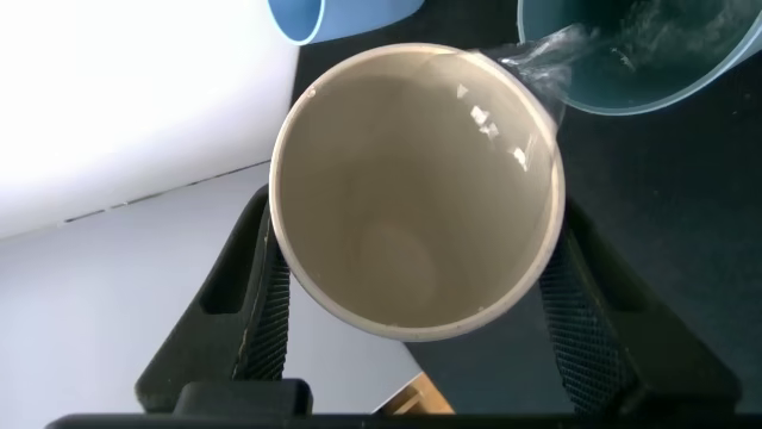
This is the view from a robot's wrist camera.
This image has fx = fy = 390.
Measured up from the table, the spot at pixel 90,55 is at 209 millimeters.
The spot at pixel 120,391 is 299 millimeters above the table.
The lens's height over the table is 239 millimeters.
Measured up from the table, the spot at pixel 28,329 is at 355 millimeters.
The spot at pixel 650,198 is 0 millimeters above the table.
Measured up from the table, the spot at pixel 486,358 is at 0 millimeters.
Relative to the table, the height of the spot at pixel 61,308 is 324 millimeters.
